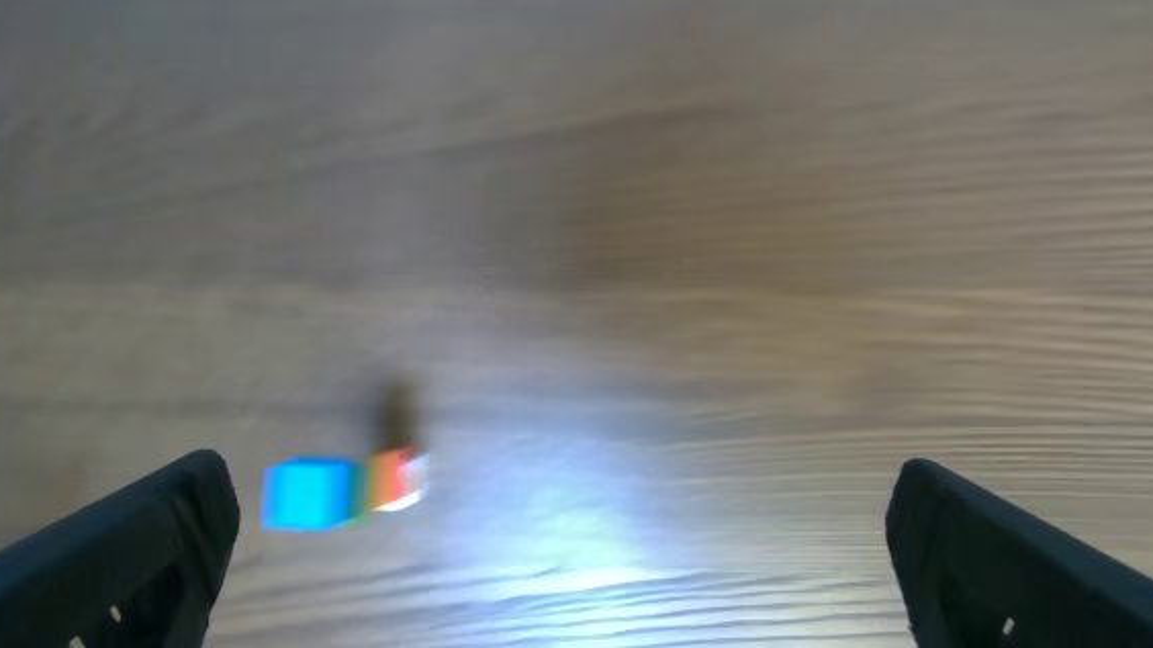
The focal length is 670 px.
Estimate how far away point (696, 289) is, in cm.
39.1
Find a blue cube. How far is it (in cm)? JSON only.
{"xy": [317, 483], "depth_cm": 27.8}
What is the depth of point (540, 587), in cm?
37.6
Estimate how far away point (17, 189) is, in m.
0.431
